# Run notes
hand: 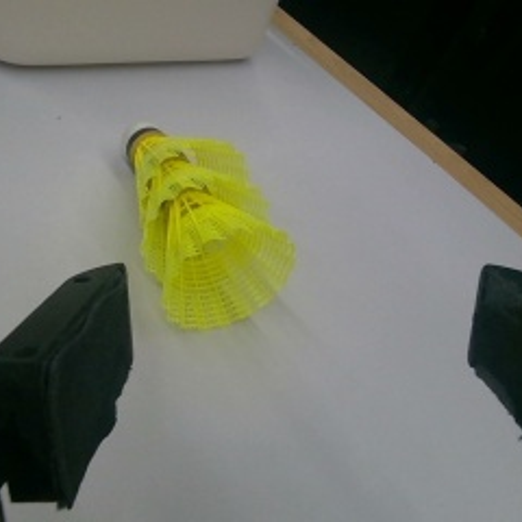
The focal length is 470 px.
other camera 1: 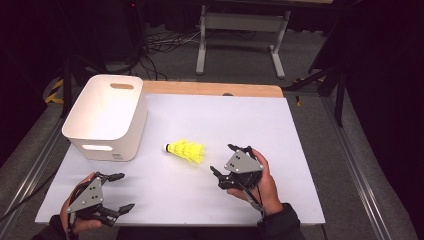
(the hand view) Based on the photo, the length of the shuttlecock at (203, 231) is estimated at 10.0 cm.
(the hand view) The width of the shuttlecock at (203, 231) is 6.2 cm.
